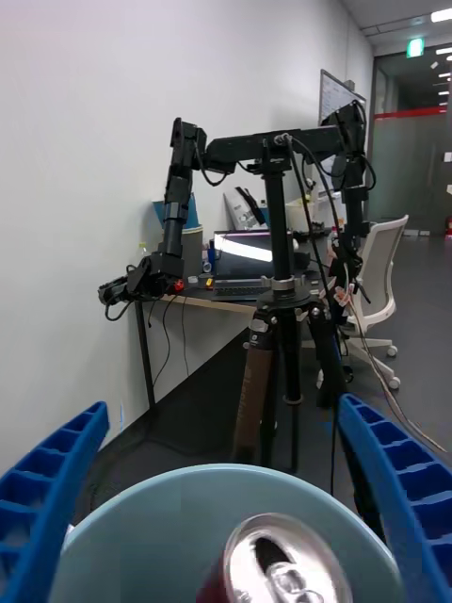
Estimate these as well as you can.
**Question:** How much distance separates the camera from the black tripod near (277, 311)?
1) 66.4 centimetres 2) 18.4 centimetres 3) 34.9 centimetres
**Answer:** 1

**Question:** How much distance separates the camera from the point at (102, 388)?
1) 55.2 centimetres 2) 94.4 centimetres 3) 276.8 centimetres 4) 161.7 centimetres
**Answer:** 4

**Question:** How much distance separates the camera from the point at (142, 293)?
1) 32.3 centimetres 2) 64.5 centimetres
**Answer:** 2

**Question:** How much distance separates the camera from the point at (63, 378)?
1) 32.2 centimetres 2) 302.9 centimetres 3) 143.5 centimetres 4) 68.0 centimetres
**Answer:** 3

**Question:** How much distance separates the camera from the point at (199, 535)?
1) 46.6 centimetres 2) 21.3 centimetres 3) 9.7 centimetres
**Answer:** 2

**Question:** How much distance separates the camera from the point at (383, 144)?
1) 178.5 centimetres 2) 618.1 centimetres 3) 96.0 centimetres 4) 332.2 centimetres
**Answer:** 2

